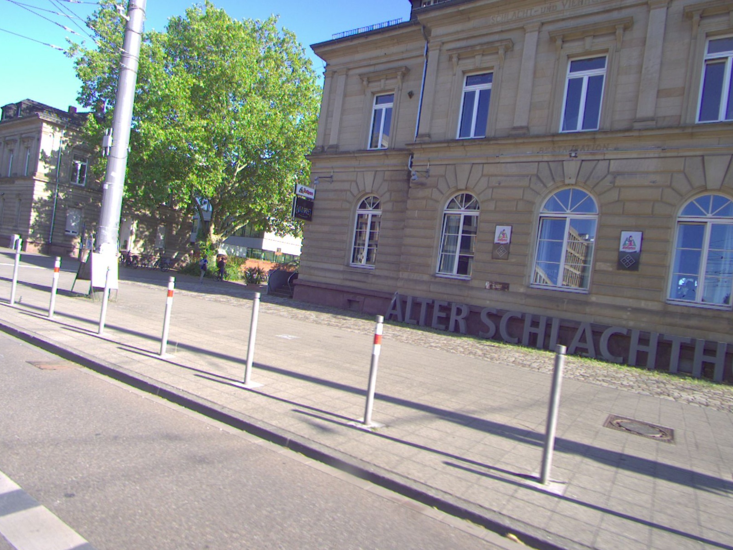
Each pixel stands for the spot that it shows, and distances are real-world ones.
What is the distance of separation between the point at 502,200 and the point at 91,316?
11078mm

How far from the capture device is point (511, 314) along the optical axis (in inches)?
500

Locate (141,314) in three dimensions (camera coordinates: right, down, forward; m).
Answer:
(-5.18, 0.87, 10.64)

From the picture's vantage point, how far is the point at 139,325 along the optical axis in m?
9.05

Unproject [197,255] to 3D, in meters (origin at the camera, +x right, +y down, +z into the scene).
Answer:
(-16.97, -1.91, 46.19)

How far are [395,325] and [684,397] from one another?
26.4 ft

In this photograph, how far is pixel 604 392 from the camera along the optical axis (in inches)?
296

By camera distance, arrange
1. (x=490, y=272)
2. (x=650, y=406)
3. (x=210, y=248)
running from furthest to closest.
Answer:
(x=210, y=248), (x=490, y=272), (x=650, y=406)

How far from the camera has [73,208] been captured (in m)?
36.8

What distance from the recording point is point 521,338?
12.9 meters

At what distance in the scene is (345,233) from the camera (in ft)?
58.3

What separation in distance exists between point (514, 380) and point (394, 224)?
9548 mm

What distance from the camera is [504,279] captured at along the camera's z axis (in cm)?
1344

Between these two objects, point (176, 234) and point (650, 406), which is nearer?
point (650, 406)

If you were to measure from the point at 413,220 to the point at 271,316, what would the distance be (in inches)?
228

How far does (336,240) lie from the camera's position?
59.2 ft

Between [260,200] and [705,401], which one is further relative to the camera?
[260,200]

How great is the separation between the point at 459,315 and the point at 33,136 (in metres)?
37.6

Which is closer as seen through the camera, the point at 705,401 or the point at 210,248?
the point at 705,401

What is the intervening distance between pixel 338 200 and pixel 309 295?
387 cm

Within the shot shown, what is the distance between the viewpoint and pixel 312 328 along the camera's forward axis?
11.3 meters

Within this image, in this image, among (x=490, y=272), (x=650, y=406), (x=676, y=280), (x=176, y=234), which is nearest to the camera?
(x=650, y=406)

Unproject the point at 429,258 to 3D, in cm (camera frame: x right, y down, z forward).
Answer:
(210, -52, 1501)
